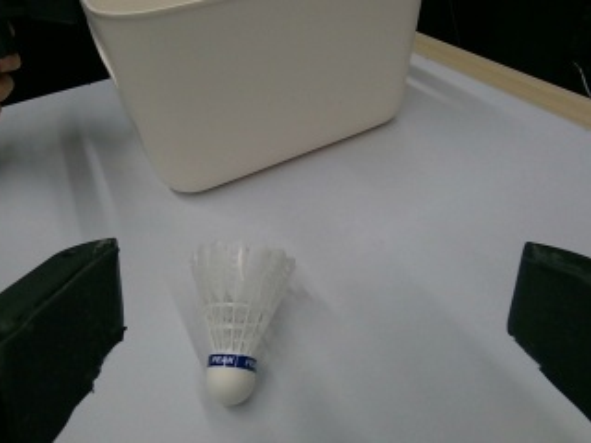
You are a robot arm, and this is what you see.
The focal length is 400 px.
**Of the spot at pixel (x=170, y=21) and the spot at pixel (x=551, y=50), which lies nearer to the camera?
a. the spot at pixel (x=551, y=50)
b. the spot at pixel (x=170, y=21)**
b

**Of the spot at pixel (x=486, y=133) and the spot at pixel (x=412, y=418), which is a longer way from the camera?
a. the spot at pixel (x=412, y=418)
b. the spot at pixel (x=486, y=133)**
b

**From the camera, how far is the spot at pixel (x=207, y=28)?
a. 13.4 centimetres
b. 7.5 centimetres
c. 43.6 centimetres
d. 24.2 centimetres**
d

**If you stretched a string from the spot at pixel (x=551, y=50) straight to the spot at pixel (x=578, y=388), how long would it be?
a. 149.5 centimetres
b. 80.8 centimetres**
a

**Which one is more distant from the lens: the spot at pixel (x=578, y=388) or the spot at pixel (x=217, y=270)?
a. the spot at pixel (x=578, y=388)
b. the spot at pixel (x=217, y=270)**
b

**how far is it the spot at pixel (x=486, y=133) to the spot at pixel (x=217, y=270)
a. 7.6 centimetres
b. 18.5 centimetres
c. 11.8 centimetres
d. 28.8 centimetres**
d

**In three-dimensional space, how far apart are the spot at pixel (x=170, y=21) and the spot at pixel (x=207, y=28)?
a. 4.6 centimetres
b. 9.0 centimetres
c. 1.2 centimetres
d. 2.3 centimetres**
d

